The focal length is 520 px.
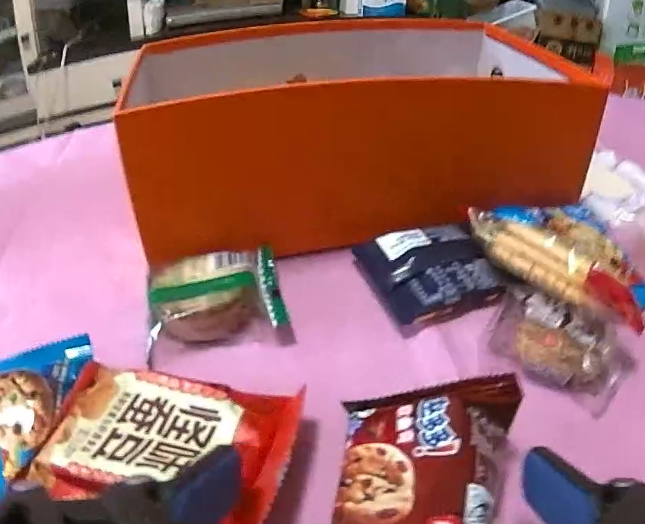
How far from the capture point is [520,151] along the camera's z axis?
0.954ft

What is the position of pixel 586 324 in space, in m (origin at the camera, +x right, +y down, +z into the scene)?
(0.119, 0.026, 0.210)

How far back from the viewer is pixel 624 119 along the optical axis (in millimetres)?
525

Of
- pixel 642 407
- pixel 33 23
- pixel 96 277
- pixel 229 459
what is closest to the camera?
pixel 229 459

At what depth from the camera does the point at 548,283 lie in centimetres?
22.3

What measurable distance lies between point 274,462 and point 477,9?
5.812 ft

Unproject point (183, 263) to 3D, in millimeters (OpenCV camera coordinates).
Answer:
(-75, -1, 271)

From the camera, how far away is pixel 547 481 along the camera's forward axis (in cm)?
11.0

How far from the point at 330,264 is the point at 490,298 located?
9.2cm

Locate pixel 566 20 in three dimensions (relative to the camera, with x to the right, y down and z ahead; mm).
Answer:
(815, -880, 1527)

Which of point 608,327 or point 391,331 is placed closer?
point 608,327

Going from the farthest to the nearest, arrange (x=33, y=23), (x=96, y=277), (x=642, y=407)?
(x=33, y=23) > (x=96, y=277) > (x=642, y=407)

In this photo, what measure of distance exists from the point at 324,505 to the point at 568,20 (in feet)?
6.070

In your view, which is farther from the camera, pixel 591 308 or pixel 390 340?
pixel 390 340

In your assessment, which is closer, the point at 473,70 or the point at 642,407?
the point at 642,407

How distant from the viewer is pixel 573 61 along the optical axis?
63.85 inches

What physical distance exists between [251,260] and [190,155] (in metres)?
0.064

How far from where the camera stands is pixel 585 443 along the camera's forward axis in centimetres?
19.2

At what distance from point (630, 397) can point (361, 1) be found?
1556 millimetres

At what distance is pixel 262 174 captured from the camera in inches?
10.35

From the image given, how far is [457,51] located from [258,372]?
12.90 inches

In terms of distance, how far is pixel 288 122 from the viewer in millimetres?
249

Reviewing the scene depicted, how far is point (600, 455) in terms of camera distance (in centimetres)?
18.6
